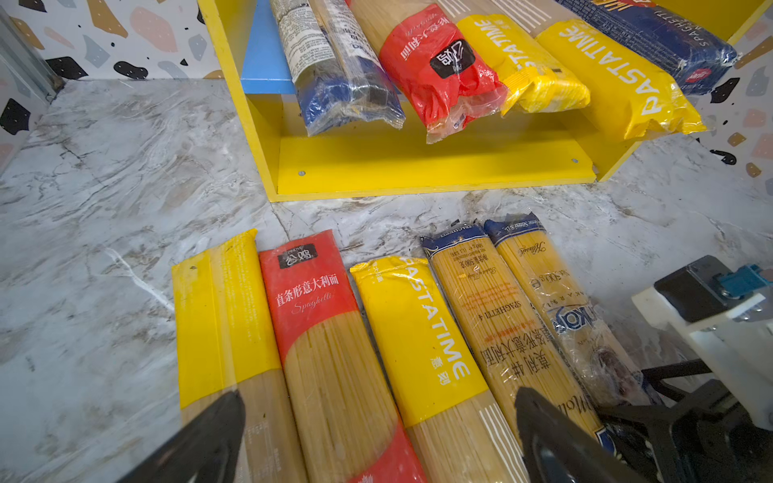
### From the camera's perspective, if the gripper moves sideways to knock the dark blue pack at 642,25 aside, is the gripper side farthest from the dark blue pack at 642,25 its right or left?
Left

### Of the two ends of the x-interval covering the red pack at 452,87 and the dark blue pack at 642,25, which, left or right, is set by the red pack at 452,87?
Left

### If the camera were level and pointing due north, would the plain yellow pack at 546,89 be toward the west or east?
East

